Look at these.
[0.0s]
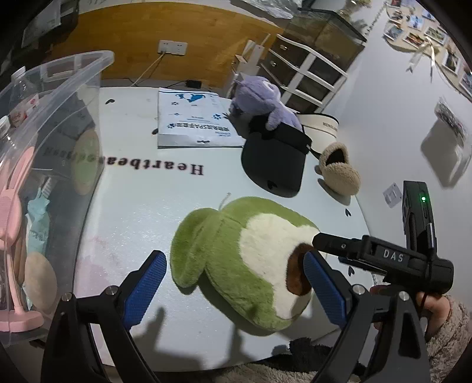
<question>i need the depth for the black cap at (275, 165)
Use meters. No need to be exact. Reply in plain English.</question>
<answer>Somewhere near 0.37 m.</answer>
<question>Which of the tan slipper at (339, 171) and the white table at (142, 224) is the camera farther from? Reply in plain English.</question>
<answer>The farther one is the tan slipper.</answer>
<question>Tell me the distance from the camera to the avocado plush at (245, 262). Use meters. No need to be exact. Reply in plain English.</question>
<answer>The depth is 0.18 m.</answer>
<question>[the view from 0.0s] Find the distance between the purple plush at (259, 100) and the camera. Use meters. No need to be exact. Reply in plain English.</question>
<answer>It's roughly 0.34 m from the lens.</answer>
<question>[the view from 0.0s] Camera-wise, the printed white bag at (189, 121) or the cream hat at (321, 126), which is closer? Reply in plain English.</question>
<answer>The printed white bag is the nearer one.</answer>
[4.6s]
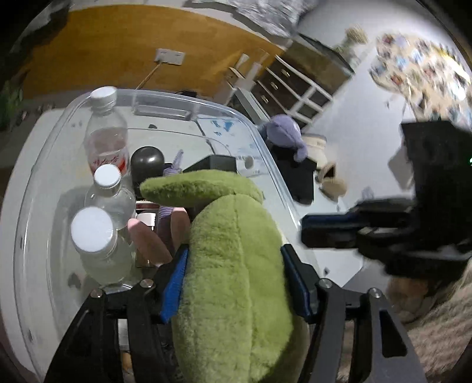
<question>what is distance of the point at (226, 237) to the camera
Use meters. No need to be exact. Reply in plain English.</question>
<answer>Its depth is about 0.10 m.</answer>
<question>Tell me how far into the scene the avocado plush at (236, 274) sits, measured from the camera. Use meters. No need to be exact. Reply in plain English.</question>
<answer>Somewhere near 0.08 m.</answer>
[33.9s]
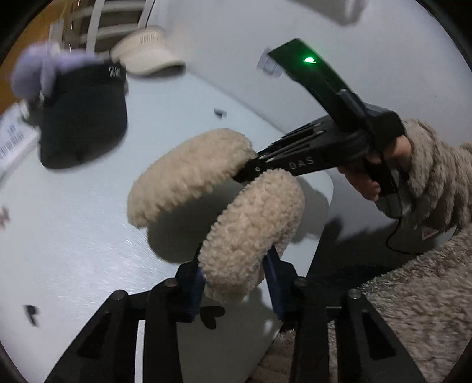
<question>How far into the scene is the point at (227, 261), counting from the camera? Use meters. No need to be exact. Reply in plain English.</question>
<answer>0.09 m, roughly.</answer>
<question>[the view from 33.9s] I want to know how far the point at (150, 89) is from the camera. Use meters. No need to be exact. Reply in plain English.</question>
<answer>It's roughly 0.28 m from the lens.</answer>
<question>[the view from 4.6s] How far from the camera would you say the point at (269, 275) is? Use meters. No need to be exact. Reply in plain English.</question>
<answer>Around 0.09 m.</answer>
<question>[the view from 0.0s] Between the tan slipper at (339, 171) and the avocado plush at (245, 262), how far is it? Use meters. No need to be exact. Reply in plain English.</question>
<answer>Straight line: 0.34 m.</answer>
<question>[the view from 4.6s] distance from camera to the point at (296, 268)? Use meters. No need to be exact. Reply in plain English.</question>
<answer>Looks like 0.09 m.</answer>
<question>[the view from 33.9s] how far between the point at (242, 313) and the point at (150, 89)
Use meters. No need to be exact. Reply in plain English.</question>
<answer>Looks like 0.40 m.</answer>
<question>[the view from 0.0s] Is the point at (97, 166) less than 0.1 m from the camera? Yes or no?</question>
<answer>no</answer>
